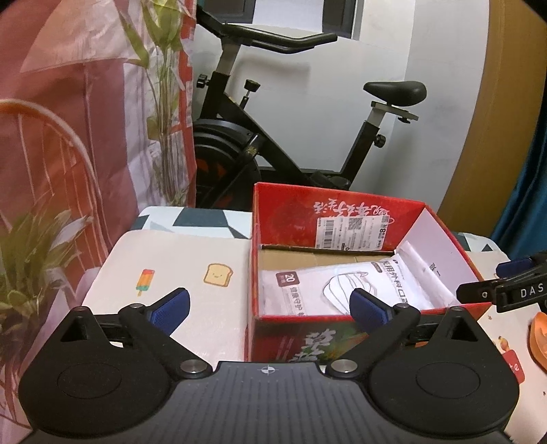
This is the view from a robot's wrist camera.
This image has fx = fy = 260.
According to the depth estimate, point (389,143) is 1126 mm from the camera.
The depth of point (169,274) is 366 mm.
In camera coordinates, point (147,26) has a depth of 325 mm.
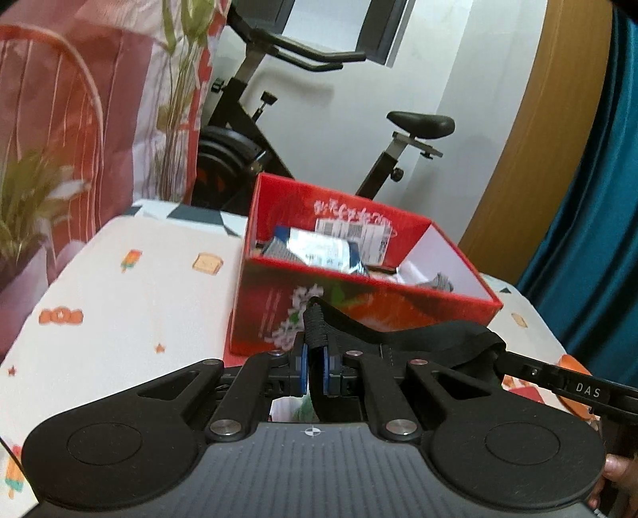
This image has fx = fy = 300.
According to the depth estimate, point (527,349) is 459 mm from the camera.
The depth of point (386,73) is 1014 mm.
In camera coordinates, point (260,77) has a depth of 995 mm.
